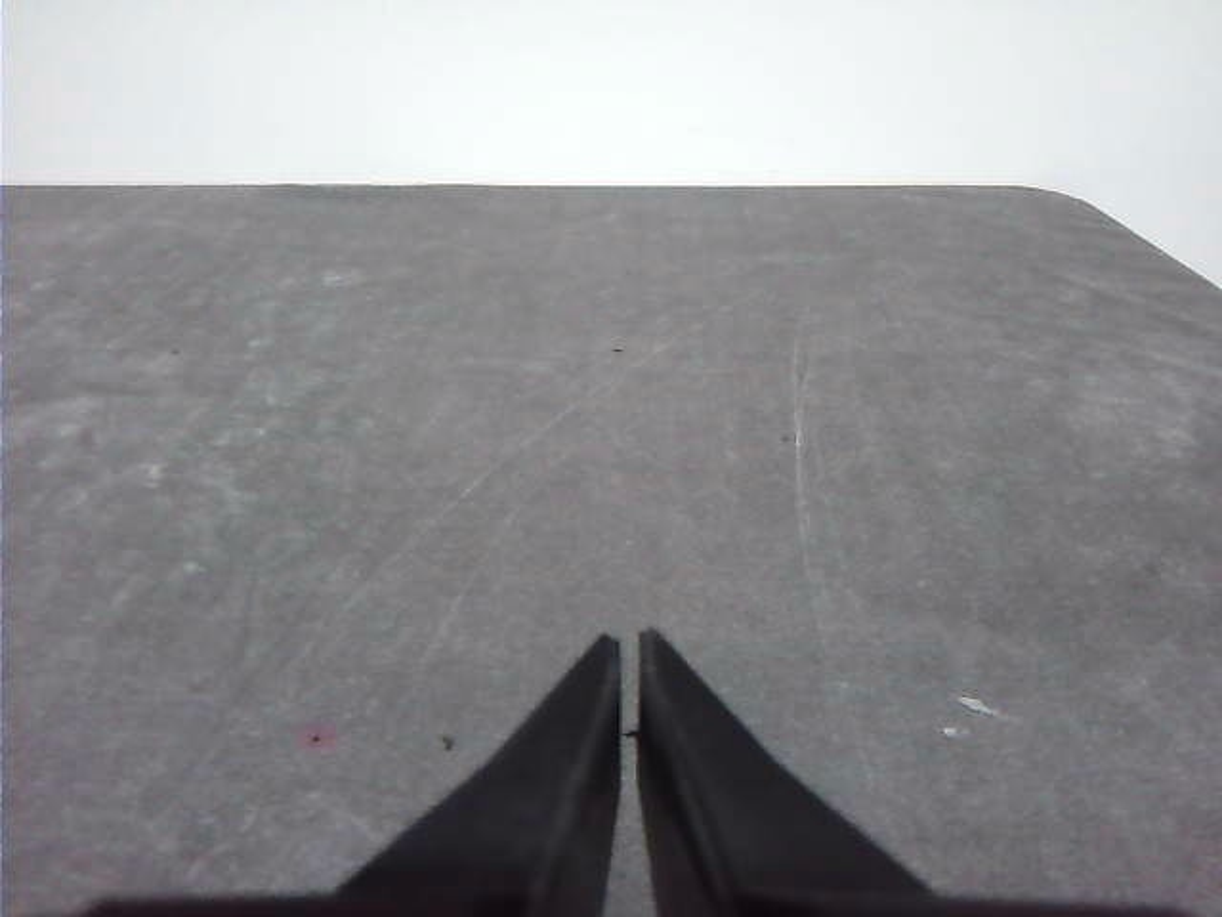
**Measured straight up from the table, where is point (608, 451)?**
It's 0.0 in up.

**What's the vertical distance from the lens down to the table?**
It's 8.1 in up.

